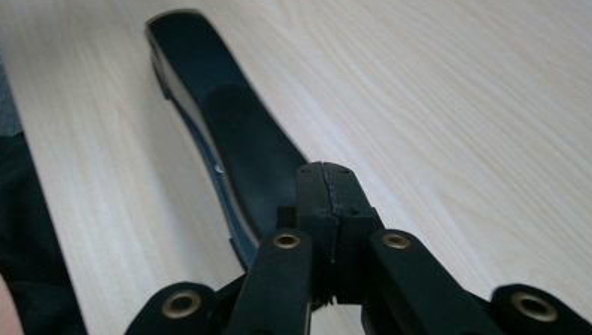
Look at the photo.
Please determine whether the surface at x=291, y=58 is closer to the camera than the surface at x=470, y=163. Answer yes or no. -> no
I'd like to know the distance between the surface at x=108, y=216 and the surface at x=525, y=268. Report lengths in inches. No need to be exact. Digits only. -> 11
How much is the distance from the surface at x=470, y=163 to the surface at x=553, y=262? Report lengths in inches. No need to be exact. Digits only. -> 3
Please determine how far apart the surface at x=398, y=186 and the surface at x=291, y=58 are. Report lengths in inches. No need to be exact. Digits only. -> 6
